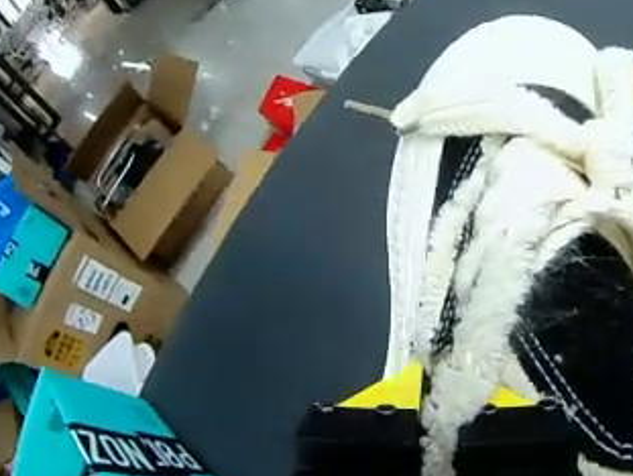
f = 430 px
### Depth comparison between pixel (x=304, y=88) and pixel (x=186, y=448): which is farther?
Pixel (x=304, y=88)

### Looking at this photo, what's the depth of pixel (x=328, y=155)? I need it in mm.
Approximately 474 millimeters

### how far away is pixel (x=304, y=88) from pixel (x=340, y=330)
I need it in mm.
Approximately 1228 millimeters

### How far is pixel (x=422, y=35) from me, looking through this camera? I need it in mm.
Approximately 497 millimeters

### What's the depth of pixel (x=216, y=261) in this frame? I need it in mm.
Approximately 490 millimeters

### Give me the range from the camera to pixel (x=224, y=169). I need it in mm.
Approximately 1683 millimeters

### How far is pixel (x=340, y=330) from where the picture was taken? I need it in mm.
Approximately 375 millimeters

